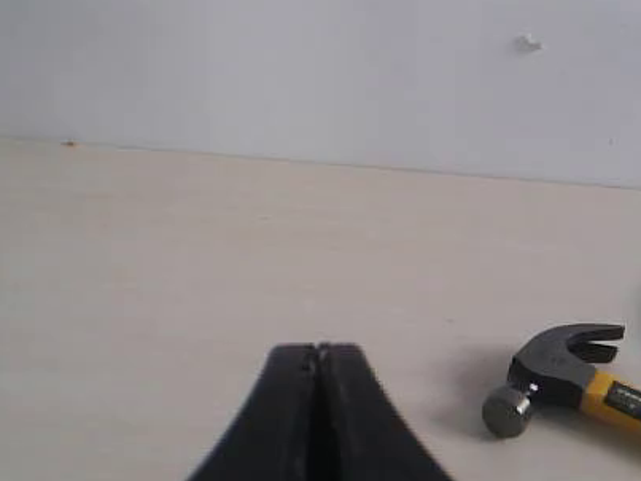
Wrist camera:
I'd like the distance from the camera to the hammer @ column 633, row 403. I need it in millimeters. 418
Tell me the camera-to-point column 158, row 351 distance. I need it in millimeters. 459
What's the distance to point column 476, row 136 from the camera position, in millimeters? 688
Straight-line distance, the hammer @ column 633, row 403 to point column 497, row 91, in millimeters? 325
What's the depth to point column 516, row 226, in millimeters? 629
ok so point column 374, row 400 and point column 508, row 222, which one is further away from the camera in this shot point column 508, row 222
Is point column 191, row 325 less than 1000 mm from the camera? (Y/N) Y
